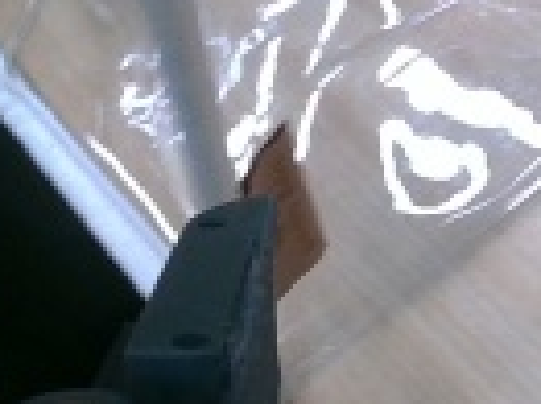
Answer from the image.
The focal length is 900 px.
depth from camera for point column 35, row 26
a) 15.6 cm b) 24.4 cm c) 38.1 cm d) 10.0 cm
b) 24.4 cm
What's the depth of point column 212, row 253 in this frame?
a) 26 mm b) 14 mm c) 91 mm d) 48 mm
c) 91 mm
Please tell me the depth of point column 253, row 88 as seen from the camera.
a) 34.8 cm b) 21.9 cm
b) 21.9 cm
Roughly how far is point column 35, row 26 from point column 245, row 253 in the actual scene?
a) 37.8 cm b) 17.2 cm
b) 17.2 cm
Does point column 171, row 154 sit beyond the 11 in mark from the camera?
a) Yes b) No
b) No
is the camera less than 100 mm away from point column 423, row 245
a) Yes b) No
b) No
